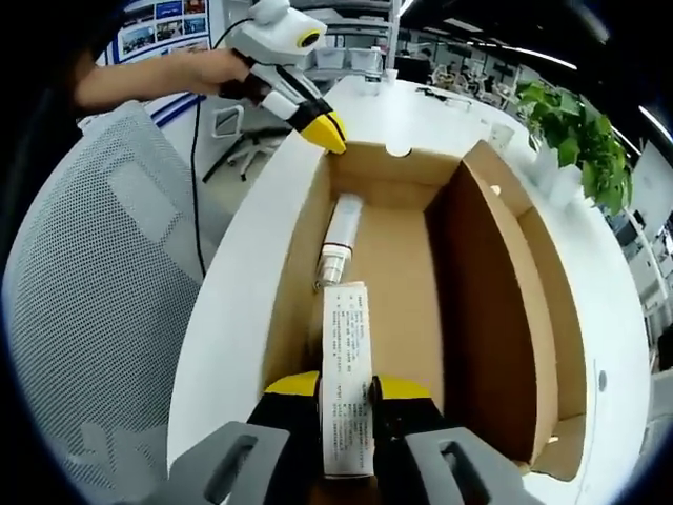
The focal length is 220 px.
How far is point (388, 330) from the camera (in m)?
0.191
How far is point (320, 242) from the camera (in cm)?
21.4
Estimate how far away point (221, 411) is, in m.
0.145
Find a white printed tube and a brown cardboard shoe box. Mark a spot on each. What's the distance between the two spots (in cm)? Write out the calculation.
White printed tube: pixel (340, 239), depth ≈ 20.8 cm
Brown cardboard shoe box: pixel (473, 315), depth ≈ 16.8 cm
Offset across the image ≈ 13.4 cm
Depth offset = 20.8 - 16.8 = 4.0 cm
Total distance = sqrt(offset across the image^2 + depth offset^2) = sqrt(13.4^2 + 4.0^2) = 14.0 cm
